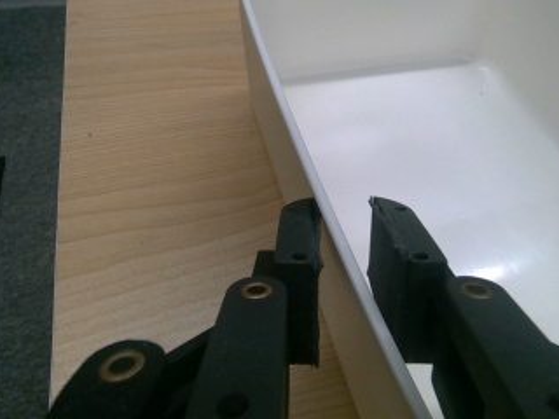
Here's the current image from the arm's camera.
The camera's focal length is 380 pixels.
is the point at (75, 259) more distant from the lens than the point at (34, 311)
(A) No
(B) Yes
A
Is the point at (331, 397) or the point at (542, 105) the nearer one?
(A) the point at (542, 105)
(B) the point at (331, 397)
B
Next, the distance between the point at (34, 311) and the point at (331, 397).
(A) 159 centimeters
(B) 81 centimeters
B
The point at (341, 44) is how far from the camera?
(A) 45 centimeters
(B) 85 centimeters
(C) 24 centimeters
C
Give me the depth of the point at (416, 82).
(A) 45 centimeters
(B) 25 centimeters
B
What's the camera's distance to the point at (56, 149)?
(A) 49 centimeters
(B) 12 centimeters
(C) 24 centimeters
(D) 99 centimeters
D
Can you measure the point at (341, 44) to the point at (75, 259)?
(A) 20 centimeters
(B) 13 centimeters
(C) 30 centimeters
A
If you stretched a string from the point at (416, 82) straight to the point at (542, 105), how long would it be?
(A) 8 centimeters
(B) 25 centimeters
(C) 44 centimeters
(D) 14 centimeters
A
